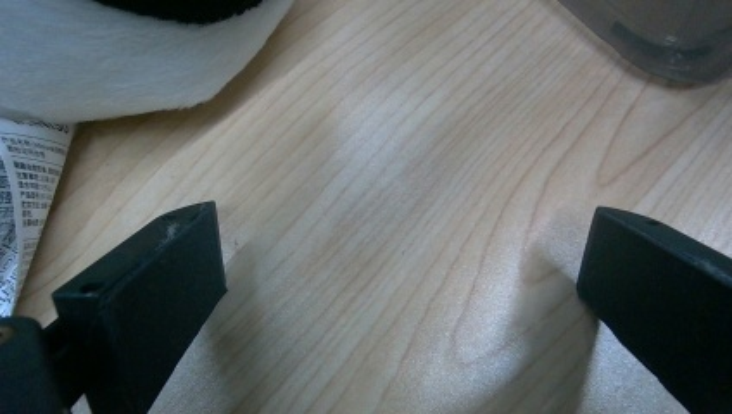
> Camera-wise, pixel (536,16) or pixel (95,25), which is closer?
Pixel (95,25) sits closer.
> Depth reading at pixel (373,137)?
Depth: 116 mm.
> Pixel (294,62) to pixel (95,25), how far?
Just about 67 mm.
> For this image, determine the depth of pixel (513,352).
That's 90 mm.
> Estimate the camera's range to pixel (529,371).
88 mm.
